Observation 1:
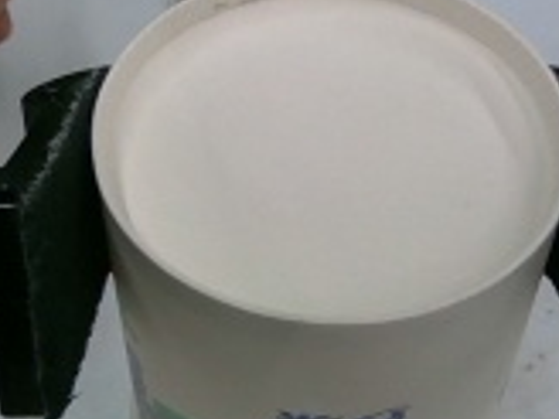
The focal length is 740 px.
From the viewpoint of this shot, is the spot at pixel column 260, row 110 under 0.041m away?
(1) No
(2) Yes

1

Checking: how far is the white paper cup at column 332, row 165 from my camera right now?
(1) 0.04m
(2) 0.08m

2

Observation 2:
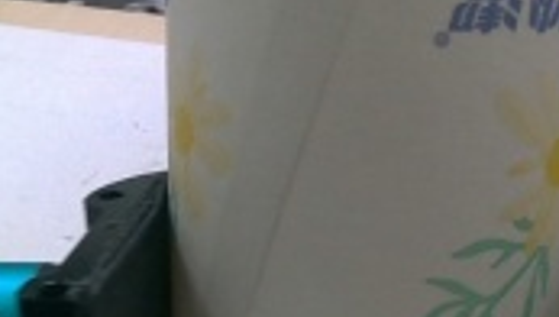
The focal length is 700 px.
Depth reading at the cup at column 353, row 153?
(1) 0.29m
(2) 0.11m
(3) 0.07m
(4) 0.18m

3

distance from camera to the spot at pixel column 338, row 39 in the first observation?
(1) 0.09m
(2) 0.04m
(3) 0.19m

1

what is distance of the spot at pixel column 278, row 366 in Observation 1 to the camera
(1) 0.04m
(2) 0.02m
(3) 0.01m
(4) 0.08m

4

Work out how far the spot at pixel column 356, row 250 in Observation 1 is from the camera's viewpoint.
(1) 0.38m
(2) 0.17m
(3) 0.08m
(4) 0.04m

3

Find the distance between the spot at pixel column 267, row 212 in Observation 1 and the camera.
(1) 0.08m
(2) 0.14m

1

